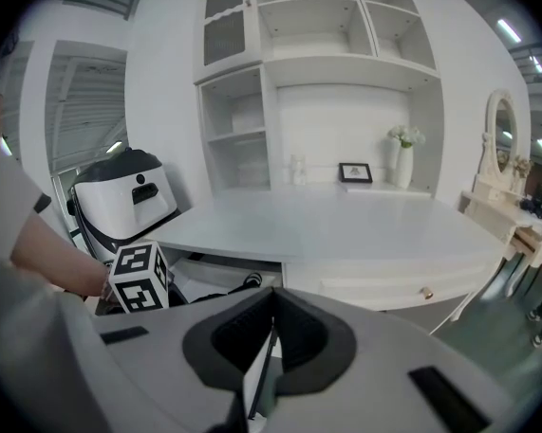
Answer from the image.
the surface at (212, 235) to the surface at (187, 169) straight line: 31.4 in
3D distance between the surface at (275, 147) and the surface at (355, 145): 16.1 in
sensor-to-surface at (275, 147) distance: 21.2 in
